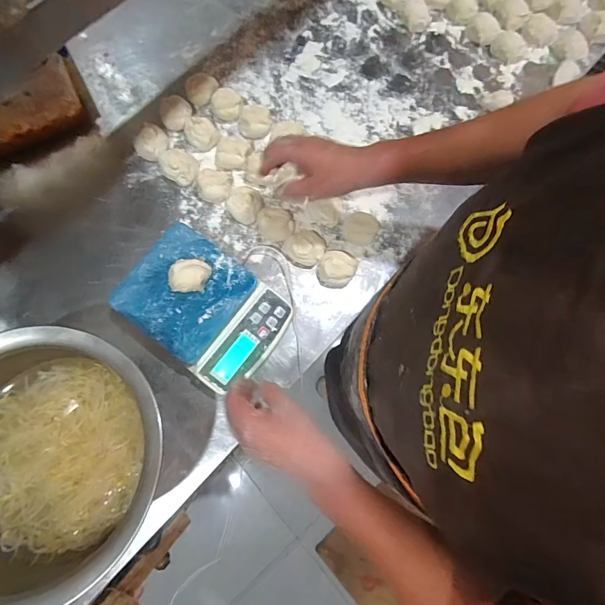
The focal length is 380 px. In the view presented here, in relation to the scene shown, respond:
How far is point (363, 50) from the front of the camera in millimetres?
676

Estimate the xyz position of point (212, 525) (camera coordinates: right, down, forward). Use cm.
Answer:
(-26.9, 66.6, 112.0)

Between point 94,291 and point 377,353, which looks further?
point 94,291

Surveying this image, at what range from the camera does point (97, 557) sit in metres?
0.347

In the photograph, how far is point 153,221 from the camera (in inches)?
22.86

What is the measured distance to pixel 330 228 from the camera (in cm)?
58.4

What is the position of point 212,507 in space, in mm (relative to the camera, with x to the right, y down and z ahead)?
(-276, 623, 1142)

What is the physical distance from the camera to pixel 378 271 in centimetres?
57.3

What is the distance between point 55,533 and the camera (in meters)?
0.411

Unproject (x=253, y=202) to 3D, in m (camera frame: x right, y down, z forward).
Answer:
(-0.075, -0.153, 0.567)

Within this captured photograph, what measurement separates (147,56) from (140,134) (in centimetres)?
18.3

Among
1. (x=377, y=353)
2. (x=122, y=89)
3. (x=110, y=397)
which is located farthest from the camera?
(x=122, y=89)

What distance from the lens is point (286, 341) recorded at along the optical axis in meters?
0.538

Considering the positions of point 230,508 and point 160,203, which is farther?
point 230,508

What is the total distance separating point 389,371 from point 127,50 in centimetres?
69.6

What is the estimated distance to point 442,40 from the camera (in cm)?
67.7

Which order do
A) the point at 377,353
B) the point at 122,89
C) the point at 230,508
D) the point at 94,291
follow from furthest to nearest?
the point at 230,508 > the point at 122,89 > the point at 94,291 > the point at 377,353

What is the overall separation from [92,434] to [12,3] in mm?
417

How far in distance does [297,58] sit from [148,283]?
0.479 m

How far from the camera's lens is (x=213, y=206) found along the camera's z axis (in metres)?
0.591

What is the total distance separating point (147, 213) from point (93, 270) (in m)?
0.119

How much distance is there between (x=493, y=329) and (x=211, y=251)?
15.24 inches

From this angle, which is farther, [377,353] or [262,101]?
[262,101]
